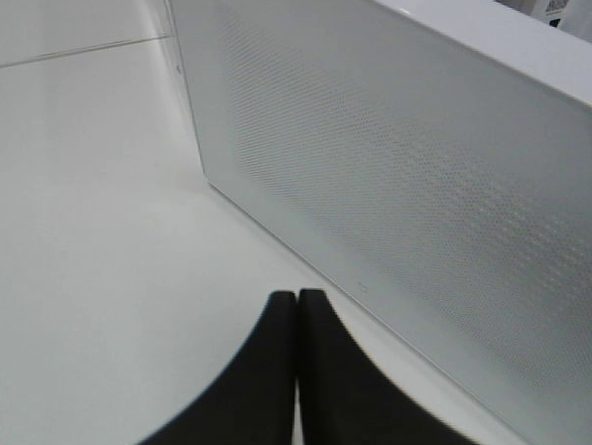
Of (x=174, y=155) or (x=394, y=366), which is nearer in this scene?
(x=394, y=366)

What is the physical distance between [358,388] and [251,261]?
32.8cm

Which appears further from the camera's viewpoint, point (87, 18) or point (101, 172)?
point (87, 18)

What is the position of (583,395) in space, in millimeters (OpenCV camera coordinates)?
(135, 81, 237)

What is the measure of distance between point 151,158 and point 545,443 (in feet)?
1.239

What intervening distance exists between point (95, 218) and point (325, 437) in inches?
15.66

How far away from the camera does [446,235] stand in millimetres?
234

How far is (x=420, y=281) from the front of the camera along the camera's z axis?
0.277 m

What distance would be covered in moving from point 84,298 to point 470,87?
0.321m

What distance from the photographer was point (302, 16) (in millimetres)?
216

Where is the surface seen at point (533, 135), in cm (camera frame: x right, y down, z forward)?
(8.2, -3.0, 17.0)

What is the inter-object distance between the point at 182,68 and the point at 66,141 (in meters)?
0.208

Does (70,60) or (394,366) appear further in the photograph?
(70,60)

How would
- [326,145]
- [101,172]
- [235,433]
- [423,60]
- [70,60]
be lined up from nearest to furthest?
1. [235,433]
2. [423,60]
3. [326,145]
4. [101,172]
5. [70,60]

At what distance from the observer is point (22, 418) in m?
0.332

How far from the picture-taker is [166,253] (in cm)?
40.3

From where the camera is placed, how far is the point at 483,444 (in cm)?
33.3

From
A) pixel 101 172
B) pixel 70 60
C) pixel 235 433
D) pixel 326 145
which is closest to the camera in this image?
pixel 235 433

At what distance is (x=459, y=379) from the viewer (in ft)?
1.089

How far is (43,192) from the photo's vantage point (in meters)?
0.434

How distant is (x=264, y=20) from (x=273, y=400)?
8.16 inches

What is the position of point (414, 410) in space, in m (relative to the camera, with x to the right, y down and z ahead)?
(0.017, 0.026, 0.071)

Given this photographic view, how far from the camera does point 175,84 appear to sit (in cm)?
51.4
